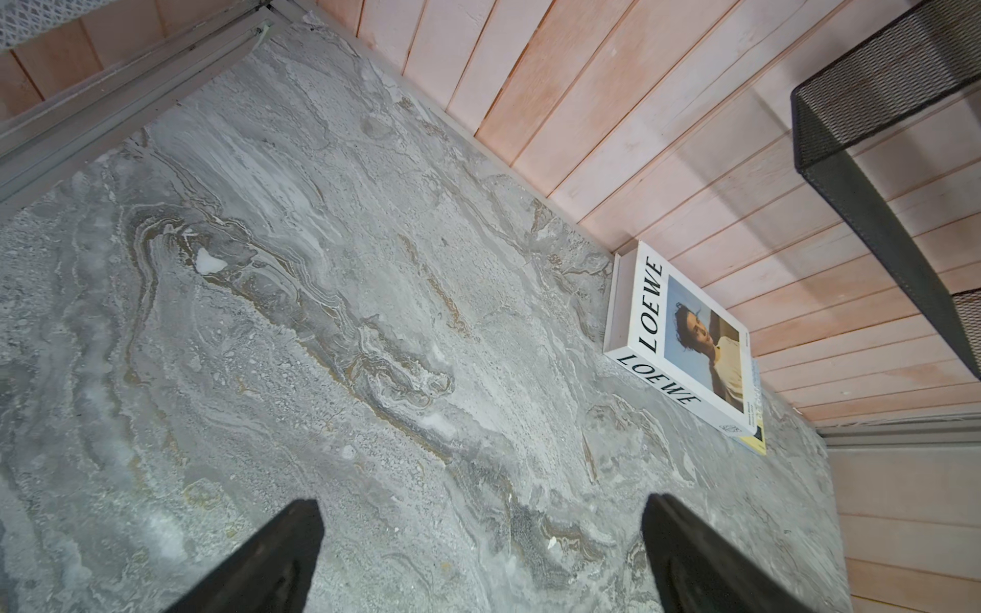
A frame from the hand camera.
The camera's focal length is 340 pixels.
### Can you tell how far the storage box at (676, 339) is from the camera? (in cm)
46.5

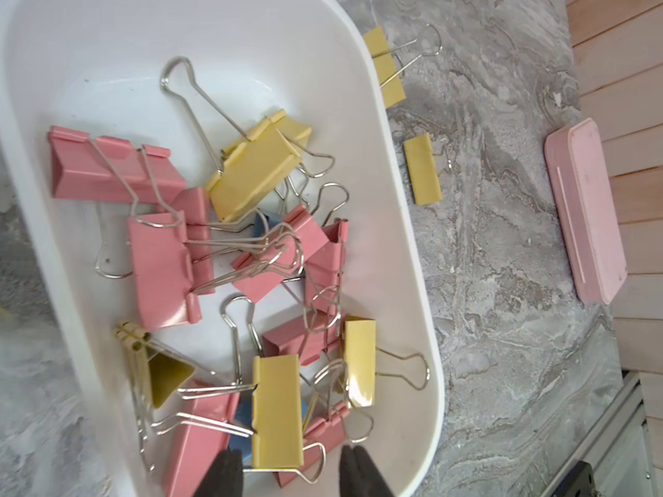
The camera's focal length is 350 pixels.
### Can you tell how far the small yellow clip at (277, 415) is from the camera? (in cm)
17.5

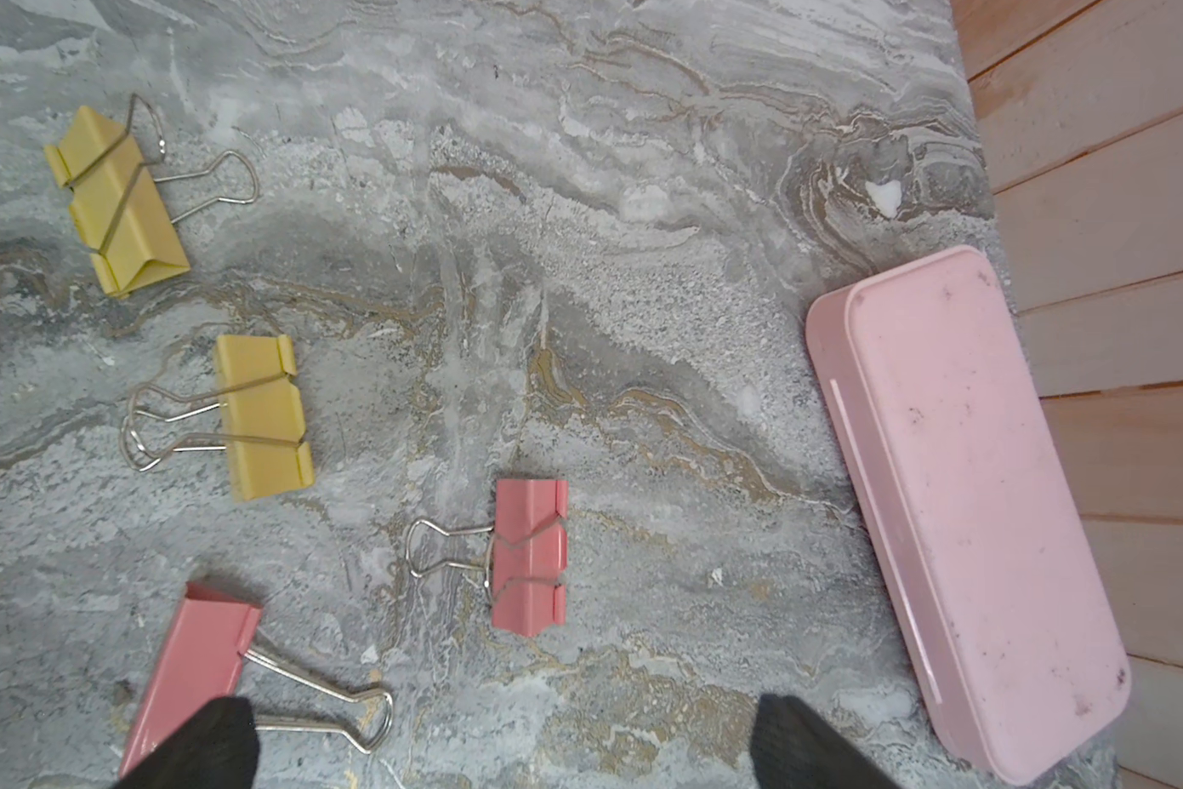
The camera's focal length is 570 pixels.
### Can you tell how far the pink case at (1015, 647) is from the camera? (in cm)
23.9

